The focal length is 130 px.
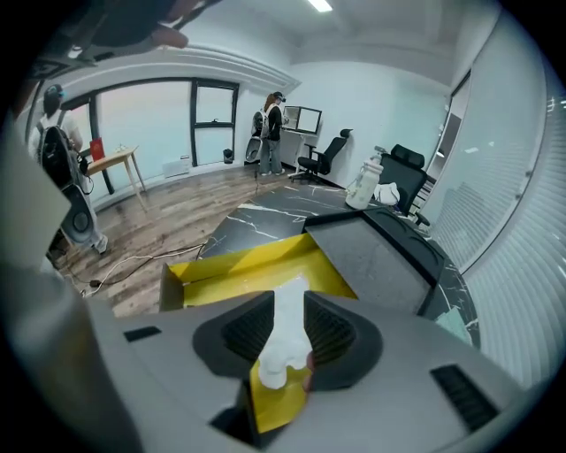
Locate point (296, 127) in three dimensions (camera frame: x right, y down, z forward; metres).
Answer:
(0.190, -1.810, 2.189)

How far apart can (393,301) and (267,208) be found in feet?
1.068

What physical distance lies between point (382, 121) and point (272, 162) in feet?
6.796

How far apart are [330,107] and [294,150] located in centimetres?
119.7

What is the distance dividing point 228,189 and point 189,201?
59.3 centimetres

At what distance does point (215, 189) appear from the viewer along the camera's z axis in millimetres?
1842

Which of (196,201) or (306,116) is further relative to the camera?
(306,116)

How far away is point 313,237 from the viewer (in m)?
0.197

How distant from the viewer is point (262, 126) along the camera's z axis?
185.7 centimetres

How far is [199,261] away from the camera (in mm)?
155

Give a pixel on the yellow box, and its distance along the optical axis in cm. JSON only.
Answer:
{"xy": [234, 264], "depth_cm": 18.9}

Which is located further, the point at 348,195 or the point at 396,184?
the point at 396,184

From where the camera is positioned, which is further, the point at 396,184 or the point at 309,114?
the point at 309,114

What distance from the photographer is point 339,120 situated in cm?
197.6

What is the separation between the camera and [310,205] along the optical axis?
1.322ft

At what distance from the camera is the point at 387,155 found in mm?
1062

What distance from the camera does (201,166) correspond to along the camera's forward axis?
91.14 inches

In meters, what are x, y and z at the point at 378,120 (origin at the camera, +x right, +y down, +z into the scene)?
(1.470, -1.661, 1.567)
